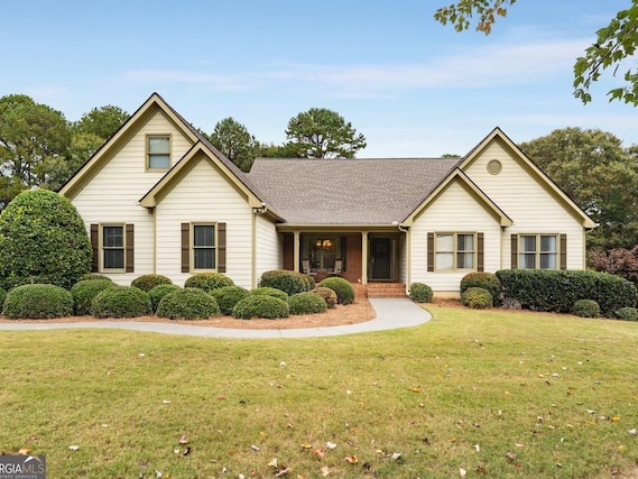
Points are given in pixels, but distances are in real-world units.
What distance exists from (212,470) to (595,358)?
261 inches

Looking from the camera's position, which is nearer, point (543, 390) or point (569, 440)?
point (569, 440)

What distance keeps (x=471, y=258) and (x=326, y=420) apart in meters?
13.1

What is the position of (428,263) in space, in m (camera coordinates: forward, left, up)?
(15.81, -4.44, -0.94)

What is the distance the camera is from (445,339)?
7.87 meters

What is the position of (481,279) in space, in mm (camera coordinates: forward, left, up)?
(14409, -6004, -1485)

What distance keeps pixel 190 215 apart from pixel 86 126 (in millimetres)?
29908

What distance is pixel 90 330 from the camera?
320 inches

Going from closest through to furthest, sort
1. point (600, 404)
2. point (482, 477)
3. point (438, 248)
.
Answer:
point (482, 477)
point (600, 404)
point (438, 248)

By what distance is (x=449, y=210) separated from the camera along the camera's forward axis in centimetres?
1577

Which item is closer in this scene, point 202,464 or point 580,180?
point 202,464

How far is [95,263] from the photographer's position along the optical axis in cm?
1461

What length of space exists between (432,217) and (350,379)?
38.1 feet

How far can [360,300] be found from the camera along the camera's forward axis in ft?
50.4

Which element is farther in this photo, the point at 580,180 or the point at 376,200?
the point at 580,180

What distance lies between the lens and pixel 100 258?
48.1 ft

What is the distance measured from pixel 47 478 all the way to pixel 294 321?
7004 mm

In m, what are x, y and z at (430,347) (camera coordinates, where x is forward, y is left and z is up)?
(7.24, -2.05, -1.98)

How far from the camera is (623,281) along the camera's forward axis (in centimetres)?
1324

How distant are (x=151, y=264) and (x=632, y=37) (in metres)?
14.4

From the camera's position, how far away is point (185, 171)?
13752 millimetres

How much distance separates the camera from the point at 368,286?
16.9 meters

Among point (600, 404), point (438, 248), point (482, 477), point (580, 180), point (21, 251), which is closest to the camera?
point (482, 477)
